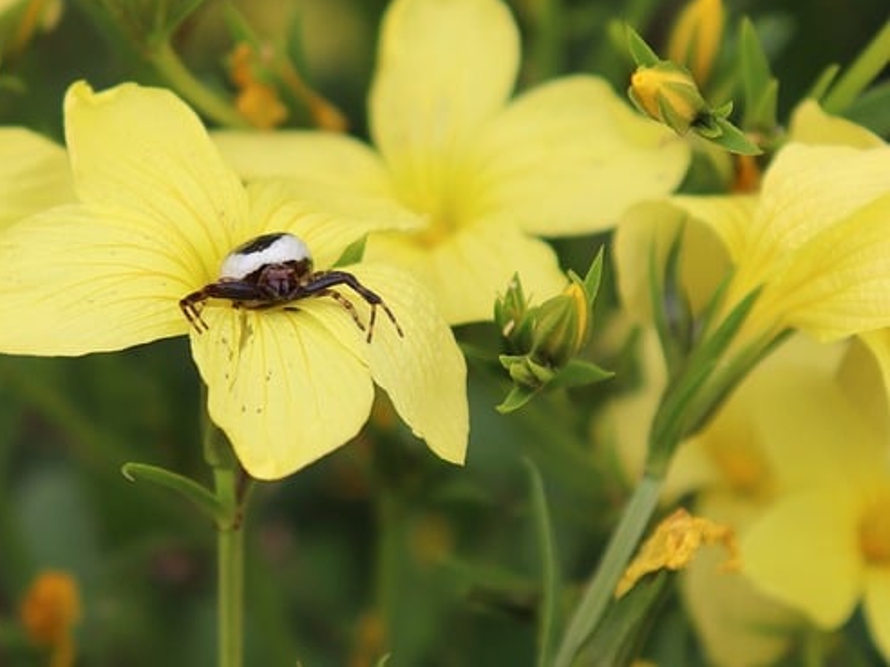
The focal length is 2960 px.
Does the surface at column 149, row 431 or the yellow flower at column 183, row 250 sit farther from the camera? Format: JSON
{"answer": "surface at column 149, row 431"}

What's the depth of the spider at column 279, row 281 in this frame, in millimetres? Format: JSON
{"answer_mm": 190}

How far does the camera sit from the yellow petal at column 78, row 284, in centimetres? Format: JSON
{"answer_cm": 19.1}

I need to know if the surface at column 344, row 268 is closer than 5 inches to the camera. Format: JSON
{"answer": false}

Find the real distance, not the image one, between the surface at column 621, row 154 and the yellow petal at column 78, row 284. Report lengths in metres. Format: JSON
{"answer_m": 0.047}

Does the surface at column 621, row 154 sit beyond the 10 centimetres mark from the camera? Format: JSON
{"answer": true}

